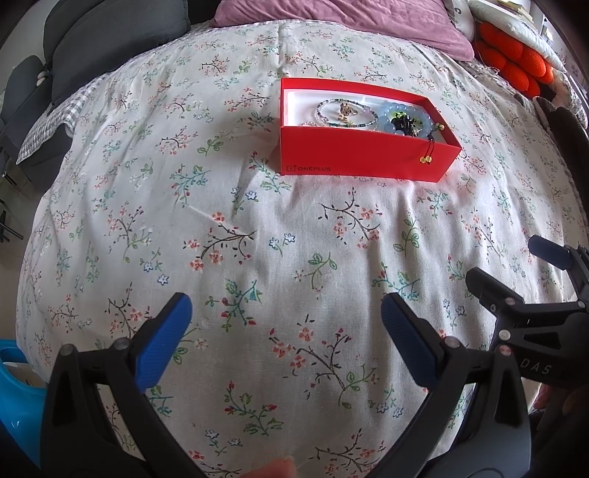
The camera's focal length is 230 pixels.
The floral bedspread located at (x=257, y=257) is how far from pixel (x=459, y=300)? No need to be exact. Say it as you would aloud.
eighteen centimetres
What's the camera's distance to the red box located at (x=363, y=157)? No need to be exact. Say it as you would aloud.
nineteen centimetres
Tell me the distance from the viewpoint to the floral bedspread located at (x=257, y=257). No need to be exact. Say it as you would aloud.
seventeen centimetres
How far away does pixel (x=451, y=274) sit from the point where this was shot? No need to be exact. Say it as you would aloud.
sixteen centimetres
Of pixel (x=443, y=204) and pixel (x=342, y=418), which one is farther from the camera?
pixel (x=443, y=204)
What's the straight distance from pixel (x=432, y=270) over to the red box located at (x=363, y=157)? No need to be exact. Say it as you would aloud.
twelve centimetres
